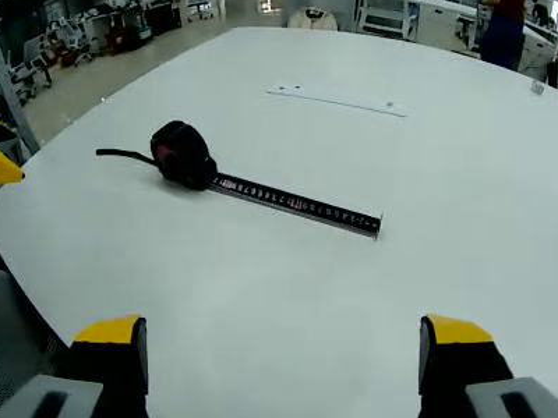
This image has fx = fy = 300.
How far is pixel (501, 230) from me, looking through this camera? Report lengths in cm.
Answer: roughly 30.5 centimeters
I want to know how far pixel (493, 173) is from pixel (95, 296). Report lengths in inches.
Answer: roughly 22.7 inches
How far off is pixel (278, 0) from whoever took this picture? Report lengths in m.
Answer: roughly 4.538 meters
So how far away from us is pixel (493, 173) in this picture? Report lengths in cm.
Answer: roughly 37.7 centimeters
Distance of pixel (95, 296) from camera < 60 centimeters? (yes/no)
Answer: yes
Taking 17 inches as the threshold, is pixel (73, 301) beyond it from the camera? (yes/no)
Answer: no
